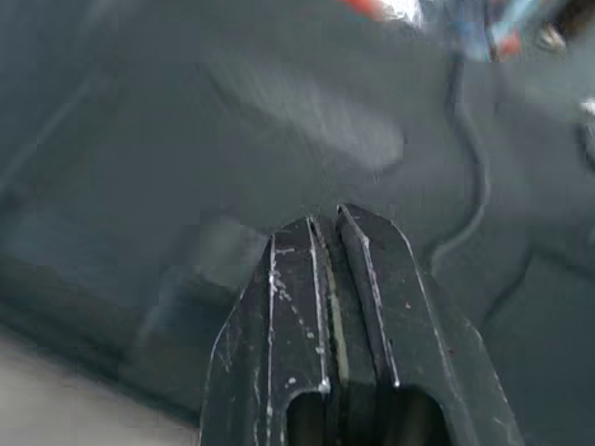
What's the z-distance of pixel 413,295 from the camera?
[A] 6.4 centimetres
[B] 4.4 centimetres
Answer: [A] 6.4 centimetres
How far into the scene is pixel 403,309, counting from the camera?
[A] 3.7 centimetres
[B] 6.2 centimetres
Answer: [B] 6.2 centimetres
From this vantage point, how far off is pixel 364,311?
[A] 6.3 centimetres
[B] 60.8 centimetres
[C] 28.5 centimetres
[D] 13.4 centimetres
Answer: [A] 6.3 centimetres
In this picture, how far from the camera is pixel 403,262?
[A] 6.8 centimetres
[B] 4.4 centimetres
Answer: [A] 6.8 centimetres
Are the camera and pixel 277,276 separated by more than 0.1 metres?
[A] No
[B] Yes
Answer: [A] No
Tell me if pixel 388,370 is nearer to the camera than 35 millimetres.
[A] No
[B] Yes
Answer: [A] No
